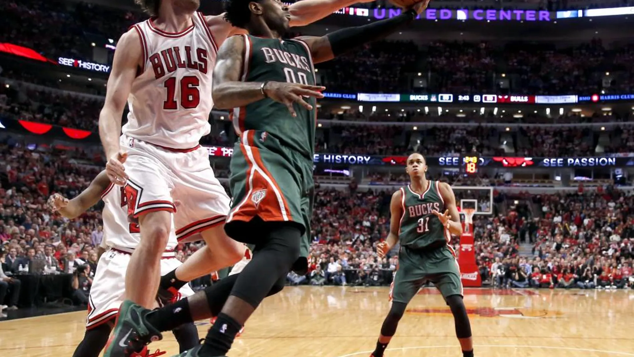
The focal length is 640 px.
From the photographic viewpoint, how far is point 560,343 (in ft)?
27.6

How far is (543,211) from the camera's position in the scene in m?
36.8

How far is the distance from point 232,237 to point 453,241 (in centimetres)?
2716

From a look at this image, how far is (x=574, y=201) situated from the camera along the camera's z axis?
36.7m

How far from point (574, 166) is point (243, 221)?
40656 mm

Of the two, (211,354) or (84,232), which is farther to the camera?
(84,232)

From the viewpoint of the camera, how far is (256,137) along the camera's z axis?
323 centimetres

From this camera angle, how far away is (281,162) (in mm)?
3154

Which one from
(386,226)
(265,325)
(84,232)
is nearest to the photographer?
(265,325)

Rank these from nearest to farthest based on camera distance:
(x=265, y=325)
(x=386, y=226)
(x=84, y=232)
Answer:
1. (x=265, y=325)
2. (x=84, y=232)
3. (x=386, y=226)

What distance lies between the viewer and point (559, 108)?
4450 cm

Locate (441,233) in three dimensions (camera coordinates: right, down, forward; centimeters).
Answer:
(131, 58, 669)

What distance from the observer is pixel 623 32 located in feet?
148

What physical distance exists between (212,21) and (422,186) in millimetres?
3414

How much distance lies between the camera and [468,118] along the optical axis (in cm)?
4547

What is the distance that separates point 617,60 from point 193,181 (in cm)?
4570

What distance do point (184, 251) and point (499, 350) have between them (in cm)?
1702

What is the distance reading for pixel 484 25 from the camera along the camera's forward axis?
45.3m

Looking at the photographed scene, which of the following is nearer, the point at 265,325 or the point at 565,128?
the point at 265,325

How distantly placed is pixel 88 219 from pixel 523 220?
72.8ft

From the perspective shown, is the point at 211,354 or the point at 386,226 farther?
the point at 386,226

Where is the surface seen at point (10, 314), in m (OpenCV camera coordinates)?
(-5.82, 2.58, 12.12)

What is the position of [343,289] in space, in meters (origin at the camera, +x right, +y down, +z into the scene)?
(0.95, 4.01, 23.16)
